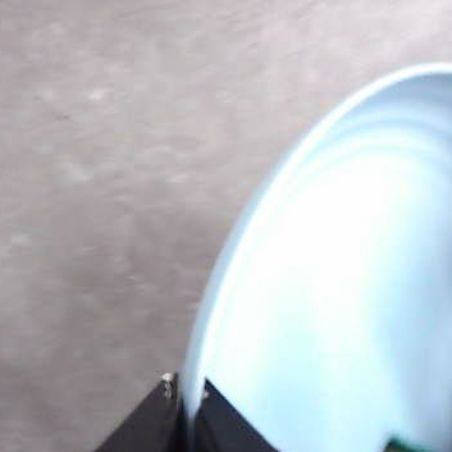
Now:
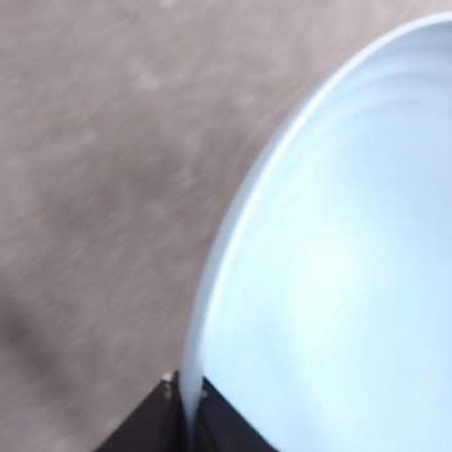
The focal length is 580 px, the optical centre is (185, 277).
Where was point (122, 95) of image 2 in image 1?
[52, 192]
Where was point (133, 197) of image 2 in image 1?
[67, 290]
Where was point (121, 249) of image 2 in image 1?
[55, 344]
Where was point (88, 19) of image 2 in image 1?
[17, 125]
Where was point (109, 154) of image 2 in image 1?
[41, 250]
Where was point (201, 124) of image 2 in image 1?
[134, 209]
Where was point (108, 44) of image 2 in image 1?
[37, 145]
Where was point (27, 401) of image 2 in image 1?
out of view
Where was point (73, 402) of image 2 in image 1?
out of view
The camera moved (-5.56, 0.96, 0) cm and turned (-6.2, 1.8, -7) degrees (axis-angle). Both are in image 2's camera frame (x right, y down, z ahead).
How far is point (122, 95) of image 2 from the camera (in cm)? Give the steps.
Match in image 1: (52, 192)
Lens distortion: small
With the camera's turn undone = (52, 192) rotated by (6.2, -1.8, 7) degrees = (45, 108)
Disparity in x = 45 - 122 = -77 px
Pixels from centre = 45 - 185 = -140 px
Depth = (focal length × move right - pixels from centre × move ahead) / disparity = (580 × (-5.56) - (-140) × 0) / (-77) = (-3224.8 - 0) / (-77) = -3224.8 / (-77) = 41.9 cm
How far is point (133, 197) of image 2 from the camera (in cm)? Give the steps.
Match in image 1: (67, 290)
Lens distortion: small
With the camera's turn undone = (67, 290) rotated by (6.2, -1.8, 7) degrees = (50, 211)
Disparity in x = 50 - 133 = -83 px
Pixels from centre = 50 - 185 = -135 px
Depth = (focal length × move right - pixels from centre × move ahead) / disparity = (580 × (-5.56) - (-135) × 0) / (-83) = (-3224.8 - 0) / (-83) = -3224.8 / (-83) = 38.9 cm
